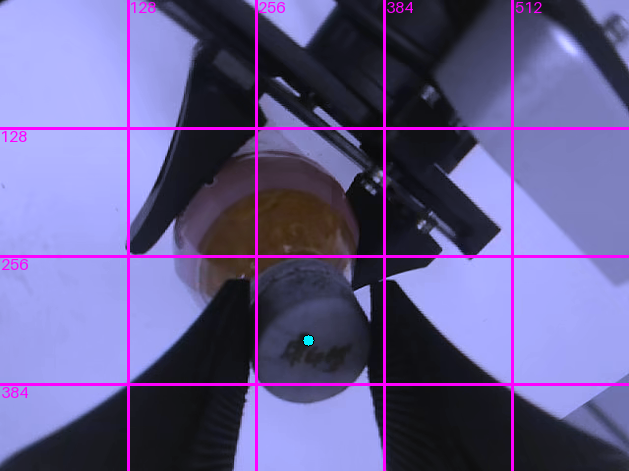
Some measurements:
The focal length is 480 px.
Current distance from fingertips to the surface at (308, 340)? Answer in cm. Approx. 1.7 cm
